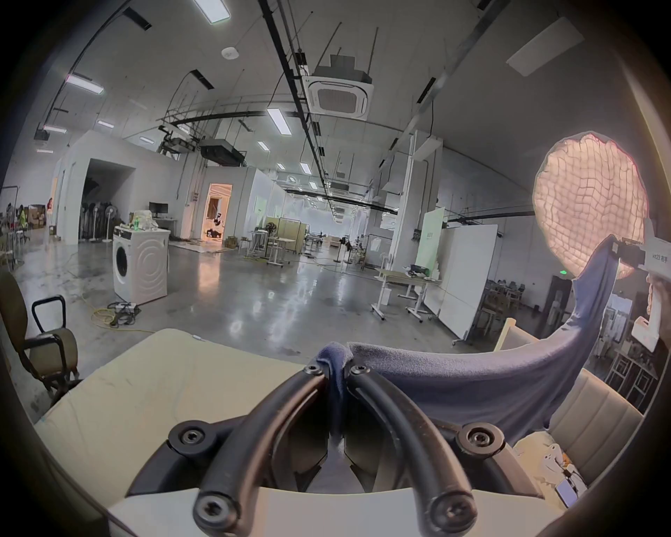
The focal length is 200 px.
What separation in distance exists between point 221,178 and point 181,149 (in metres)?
1.95

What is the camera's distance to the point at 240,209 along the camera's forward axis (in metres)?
6.11

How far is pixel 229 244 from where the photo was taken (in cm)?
614.4

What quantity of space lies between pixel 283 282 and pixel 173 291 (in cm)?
220.0

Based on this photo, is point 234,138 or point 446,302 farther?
point 234,138

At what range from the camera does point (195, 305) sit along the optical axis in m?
2.12

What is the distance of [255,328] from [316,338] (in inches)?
27.46

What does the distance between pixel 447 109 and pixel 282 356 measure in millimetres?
6438

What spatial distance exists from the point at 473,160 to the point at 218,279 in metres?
8.84

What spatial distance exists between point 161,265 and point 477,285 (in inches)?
164.77

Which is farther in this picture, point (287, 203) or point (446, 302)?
point (287, 203)

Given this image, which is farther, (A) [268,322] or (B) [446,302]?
(B) [446,302]

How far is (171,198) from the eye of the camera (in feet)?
16.89

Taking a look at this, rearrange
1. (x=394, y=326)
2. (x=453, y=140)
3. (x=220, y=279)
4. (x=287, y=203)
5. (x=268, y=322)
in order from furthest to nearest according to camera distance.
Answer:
(x=287, y=203)
(x=453, y=140)
(x=220, y=279)
(x=394, y=326)
(x=268, y=322)

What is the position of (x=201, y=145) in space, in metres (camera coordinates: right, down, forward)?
(-4.311, -3.961, 4.618)

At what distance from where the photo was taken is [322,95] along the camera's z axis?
2.32 metres

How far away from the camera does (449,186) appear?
6370 mm

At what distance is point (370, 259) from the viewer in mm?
7217

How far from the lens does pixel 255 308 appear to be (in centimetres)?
257.5

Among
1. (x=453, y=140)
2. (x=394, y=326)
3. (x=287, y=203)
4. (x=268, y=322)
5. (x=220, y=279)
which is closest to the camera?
(x=268, y=322)

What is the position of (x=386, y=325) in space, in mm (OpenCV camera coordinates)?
(754, 837, 2849)

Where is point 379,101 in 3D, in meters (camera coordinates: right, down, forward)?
(1.208, -4.716, 4.207)

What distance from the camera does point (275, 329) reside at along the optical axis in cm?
217.1
